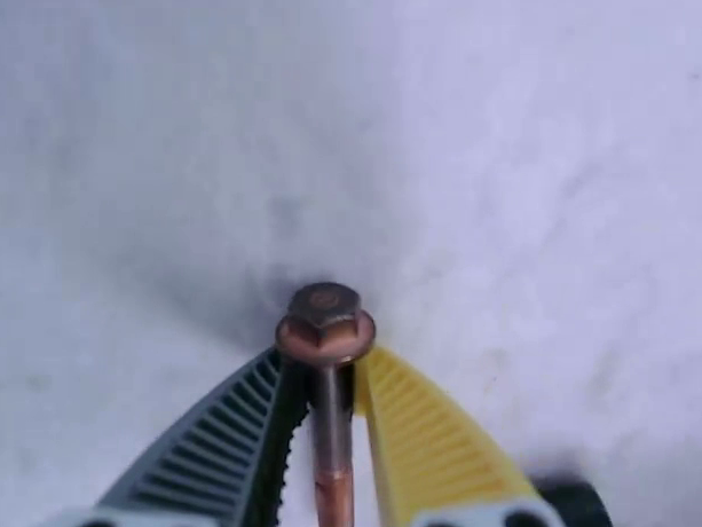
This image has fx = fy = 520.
Operator: Could you tell me how far apart the bolt located at (329,419) and the spot at (408,99) really are (mm)? Reply in plain English.
Robot: Best guess: 71 mm.
Operator: Give the depth of the bolt located at (329,419) relative to the camera. Use mm. Reply in plain English.
Robot: It's 117 mm away.
Operator: Tell me the distance from the viewpoint to the spot at (119,105). Use mm. Reply in plain English.
Robot: It's roughly 103 mm from the lens.
Operator: What's the range from the camera to the spot at (141,363) (mm)? Reply in plain English.
Robot: It's 122 mm away.
Operator: What depth would a depth sensor at the camera report for the spot at (529,206) (mm)? Reply in plain English.
Robot: 110 mm.
